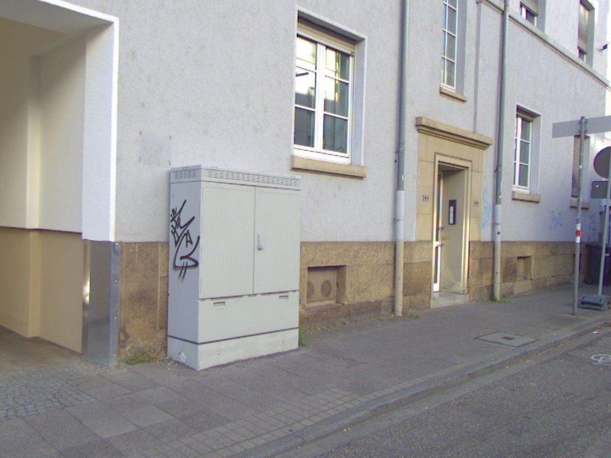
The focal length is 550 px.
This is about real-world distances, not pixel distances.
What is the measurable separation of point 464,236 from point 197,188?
6.60 m

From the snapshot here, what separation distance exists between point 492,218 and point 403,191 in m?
3.45

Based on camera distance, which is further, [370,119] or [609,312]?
[609,312]

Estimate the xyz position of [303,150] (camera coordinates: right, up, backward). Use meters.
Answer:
(-0.03, 0.97, -7.20)

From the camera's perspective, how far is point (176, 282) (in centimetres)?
529

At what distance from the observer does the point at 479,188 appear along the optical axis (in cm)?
1061

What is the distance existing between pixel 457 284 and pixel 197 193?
669cm

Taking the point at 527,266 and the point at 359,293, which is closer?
the point at 359,293

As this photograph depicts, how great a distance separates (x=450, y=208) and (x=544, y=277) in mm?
4079

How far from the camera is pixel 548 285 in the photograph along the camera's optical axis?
13.4 metres

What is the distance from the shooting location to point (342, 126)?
818 cm

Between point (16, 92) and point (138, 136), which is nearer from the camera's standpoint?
point (138, 136)

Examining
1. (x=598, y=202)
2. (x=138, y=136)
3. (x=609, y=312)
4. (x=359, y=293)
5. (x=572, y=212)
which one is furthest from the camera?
(x=598, y=202)

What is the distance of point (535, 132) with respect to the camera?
43.1 feet

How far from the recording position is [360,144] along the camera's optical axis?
7.91 metres

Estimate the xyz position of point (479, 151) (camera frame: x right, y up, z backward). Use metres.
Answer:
(3.16, 1.37, -10.56)

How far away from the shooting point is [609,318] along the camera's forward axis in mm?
9372

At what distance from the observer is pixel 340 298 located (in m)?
7.71

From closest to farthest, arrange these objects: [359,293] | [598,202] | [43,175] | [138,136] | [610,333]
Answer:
[138,136]
[43,175]
[359,293]
[610,333]
[598,202]

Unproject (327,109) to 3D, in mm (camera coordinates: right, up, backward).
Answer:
(283, 1553, -7535)

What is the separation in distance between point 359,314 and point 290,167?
235 cm

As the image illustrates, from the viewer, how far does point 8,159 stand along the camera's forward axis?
6278 mm

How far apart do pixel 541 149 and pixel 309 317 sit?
8.42 meters
